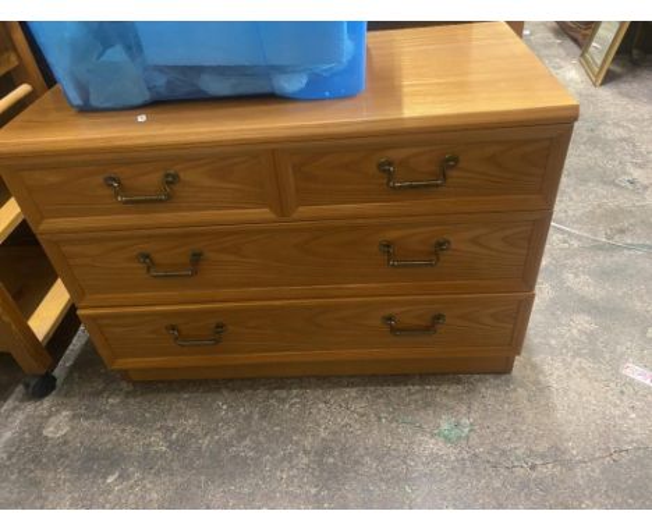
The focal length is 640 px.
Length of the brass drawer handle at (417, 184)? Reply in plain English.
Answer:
Approximately 11.2 centimetres.
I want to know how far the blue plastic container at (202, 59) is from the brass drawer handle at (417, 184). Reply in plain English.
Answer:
It's about 35.0 centimetres.
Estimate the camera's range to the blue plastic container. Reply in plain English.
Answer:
That's 89.2 centimetres.
